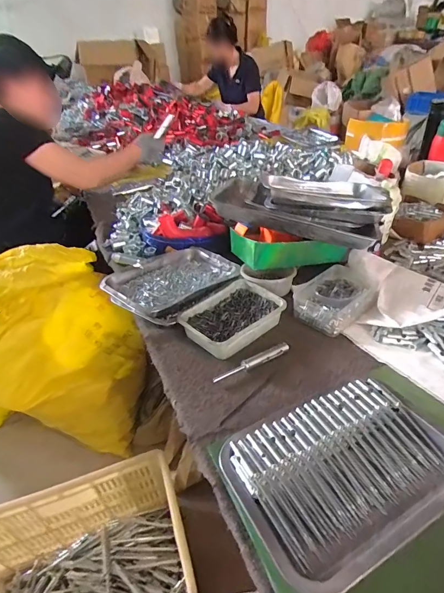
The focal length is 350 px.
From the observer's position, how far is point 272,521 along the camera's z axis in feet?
1.12

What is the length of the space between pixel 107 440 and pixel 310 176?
1.09 meters

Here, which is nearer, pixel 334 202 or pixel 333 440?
pixel 333 440

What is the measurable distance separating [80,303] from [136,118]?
1.78 meters

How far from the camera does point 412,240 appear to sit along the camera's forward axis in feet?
2.88

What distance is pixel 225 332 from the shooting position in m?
0.63

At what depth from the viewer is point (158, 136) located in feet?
4.86

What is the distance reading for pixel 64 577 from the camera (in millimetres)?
804

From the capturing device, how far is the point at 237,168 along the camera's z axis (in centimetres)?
114.1

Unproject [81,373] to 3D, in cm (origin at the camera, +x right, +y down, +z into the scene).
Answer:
(-42.7, 23.6, 106.5)

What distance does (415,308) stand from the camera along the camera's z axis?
0.62 meters

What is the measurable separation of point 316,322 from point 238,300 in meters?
0.16

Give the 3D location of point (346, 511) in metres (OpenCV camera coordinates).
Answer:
(0.134, 0.232, 0.358)

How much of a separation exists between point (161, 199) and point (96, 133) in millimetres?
1612

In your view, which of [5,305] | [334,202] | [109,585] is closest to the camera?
[334,202]

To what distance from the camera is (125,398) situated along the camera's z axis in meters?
1.17

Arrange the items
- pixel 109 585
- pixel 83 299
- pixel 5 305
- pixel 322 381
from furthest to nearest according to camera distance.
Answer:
pixel 83 299
pixel 5 305
pixel 109 585
pixel 322 381

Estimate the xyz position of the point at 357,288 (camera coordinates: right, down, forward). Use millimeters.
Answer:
(256, -13, 654)

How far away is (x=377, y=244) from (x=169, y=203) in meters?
0.58

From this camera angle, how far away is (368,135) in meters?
1.22

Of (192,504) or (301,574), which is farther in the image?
(192,504)

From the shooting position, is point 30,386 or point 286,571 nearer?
point 286,571

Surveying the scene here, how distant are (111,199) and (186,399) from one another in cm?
105.1
